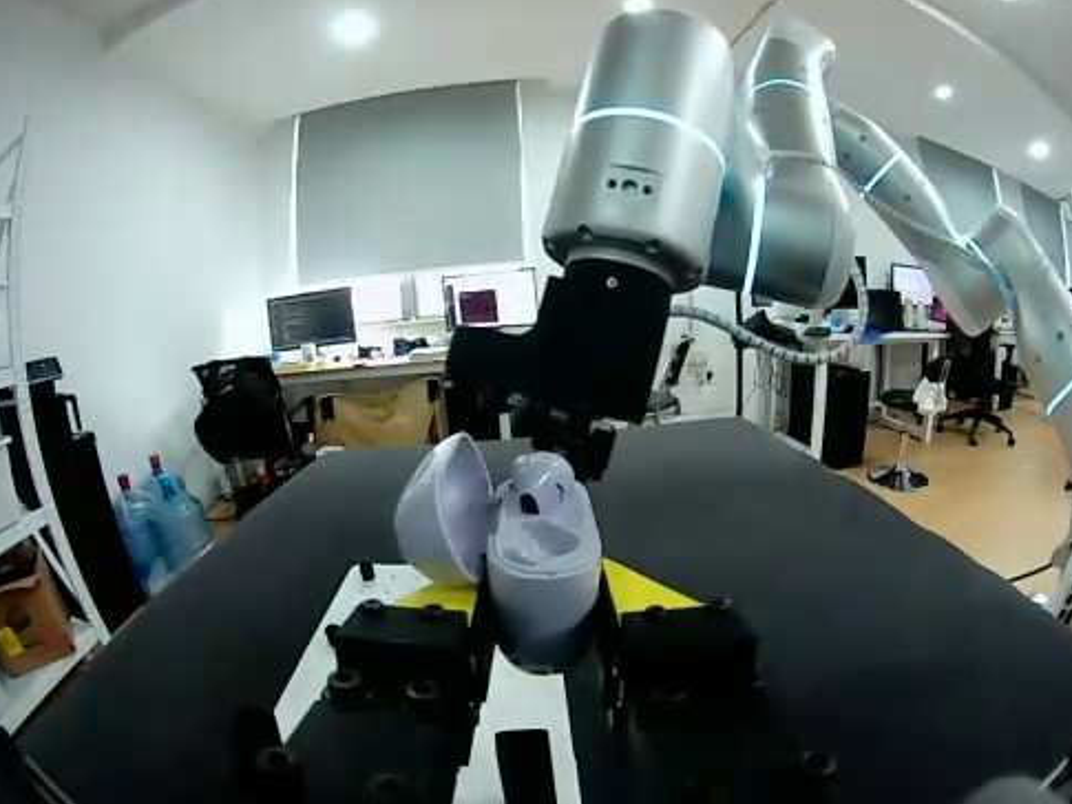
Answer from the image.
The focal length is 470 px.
Measured across, the lid at 445,517 comes to 1 inch.
The camera is separated from the lid at 445,517 by 4 inches.
